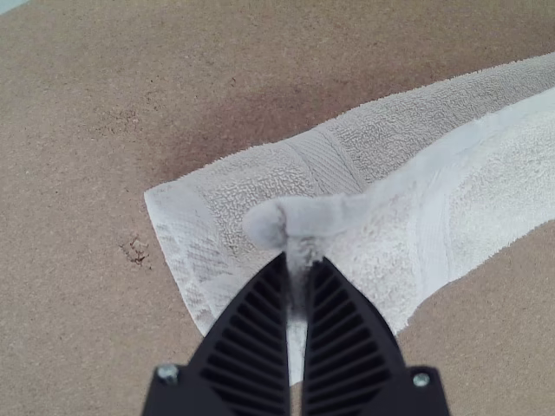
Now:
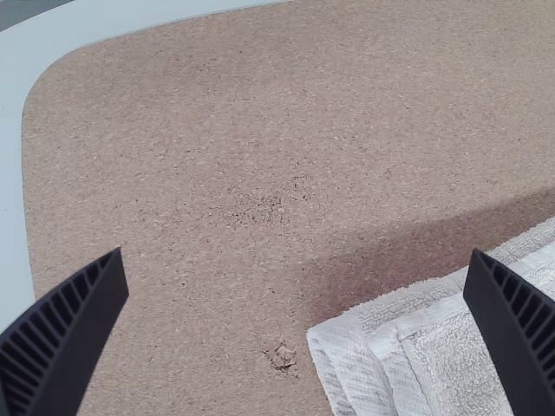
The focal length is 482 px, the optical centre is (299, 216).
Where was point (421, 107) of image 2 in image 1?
[268, 23]
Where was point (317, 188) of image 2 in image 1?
[167, 99]
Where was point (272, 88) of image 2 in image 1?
[135, 24]
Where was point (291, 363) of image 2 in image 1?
[145, 255]
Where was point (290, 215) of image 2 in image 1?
[142, 124]
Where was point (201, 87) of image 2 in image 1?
[79, 32]
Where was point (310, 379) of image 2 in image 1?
[162, 270]
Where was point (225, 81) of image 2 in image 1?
[99, 24]
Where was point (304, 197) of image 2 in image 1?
[155, 107]
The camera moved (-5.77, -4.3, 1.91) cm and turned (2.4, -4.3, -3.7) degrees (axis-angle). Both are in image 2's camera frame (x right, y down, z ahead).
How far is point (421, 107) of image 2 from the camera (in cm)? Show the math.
In image 1: (268, 23)
Lens distortion: too large to triangulate
Depth ≈ 24.6 cm
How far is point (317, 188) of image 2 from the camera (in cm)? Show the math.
In image 1: (167, 99)
Lens distortion: too large to triangulate
Depth ≈ 23.1 cm
